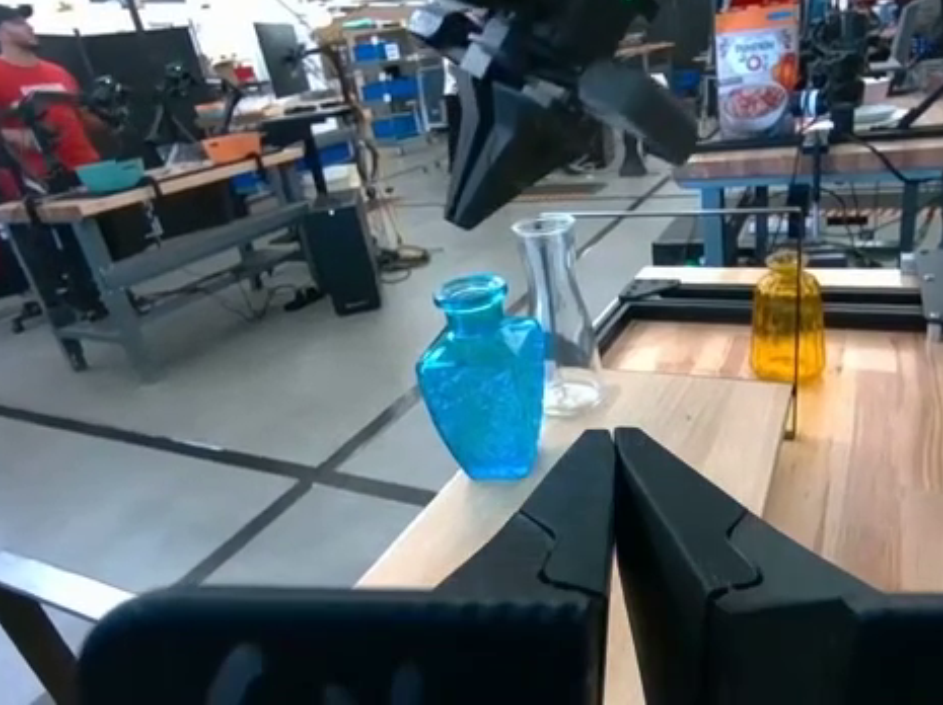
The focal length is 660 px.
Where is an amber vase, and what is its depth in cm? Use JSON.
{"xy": [785, 308], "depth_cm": 56.8}
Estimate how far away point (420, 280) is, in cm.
382.0
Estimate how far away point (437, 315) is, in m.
3.282
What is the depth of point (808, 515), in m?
0.432
